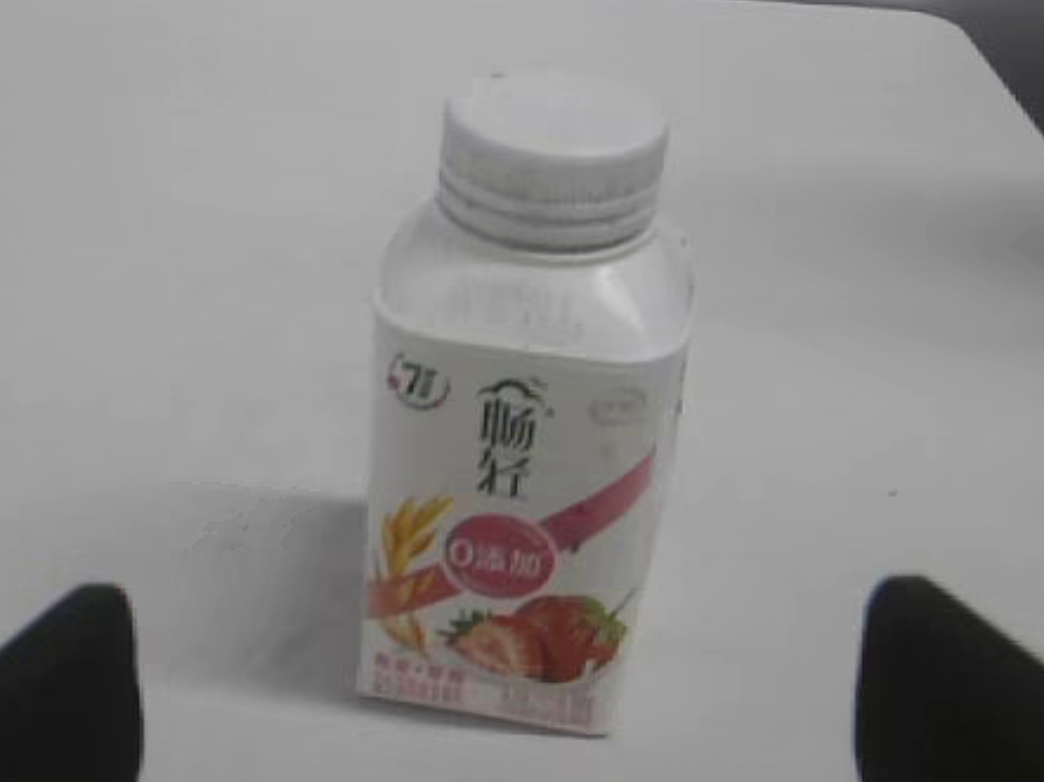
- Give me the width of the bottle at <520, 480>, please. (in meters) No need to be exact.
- Around 0.06 m, I'd say.
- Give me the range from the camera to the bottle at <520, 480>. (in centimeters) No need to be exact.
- Its depth is about 21 cm.
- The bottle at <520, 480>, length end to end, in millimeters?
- Roughly 128 mm at its longest.
